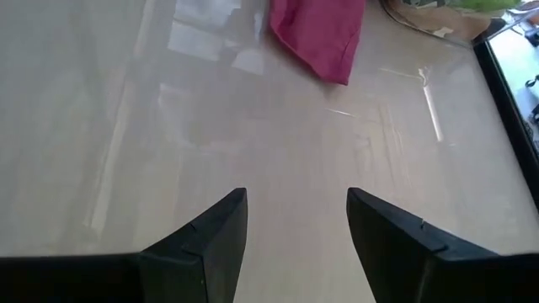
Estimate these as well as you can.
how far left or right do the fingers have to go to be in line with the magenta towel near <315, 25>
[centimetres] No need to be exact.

right by 3

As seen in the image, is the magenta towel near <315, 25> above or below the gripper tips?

above

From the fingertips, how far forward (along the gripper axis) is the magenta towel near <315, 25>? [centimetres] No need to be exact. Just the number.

22

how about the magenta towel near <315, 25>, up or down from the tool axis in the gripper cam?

up

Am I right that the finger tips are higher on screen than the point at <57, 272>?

yes

